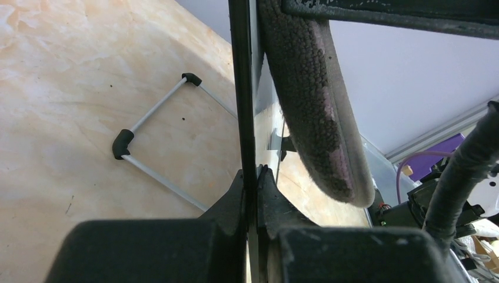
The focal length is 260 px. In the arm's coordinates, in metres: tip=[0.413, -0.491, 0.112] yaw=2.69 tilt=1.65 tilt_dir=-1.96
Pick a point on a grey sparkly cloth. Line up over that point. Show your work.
Grey sparkly cloth: at (298, 46)
Where the gripper would land: (253, 174)
Error right in the image ≈ -0.035 m, ignoring height (the point only appears right of the landing spot because of the viewpoint)
Error up in the image ≈ -0.005 m, ignoring height (the point only appears above the landing spot because of the viewpoint)
Image right, in the arm's axes = (cos(yaw), sin(yaw)) = (cos(2.69), sin(2.69)) = (-0.900, 0.436)
Image up, in the arm's axes = (-sin(yaw), cos(yaw)) = (-0.436, -0.900)
Move = error right × image right + error up × image up = -0.035 × (-0.900, 0.436) + (-0.005) × (-0.436, -0.900) = (0.034, -0.011) m
Target = tip + move = (0.413, -0.491) + (0.034, -0.011) = (0.447, -0.502) m
Distance to move = √(0.034² + (-0.011)²) = 0.036 m
Already lined up (within 0.02 m)? 0.036 ≥ 0.02, so no
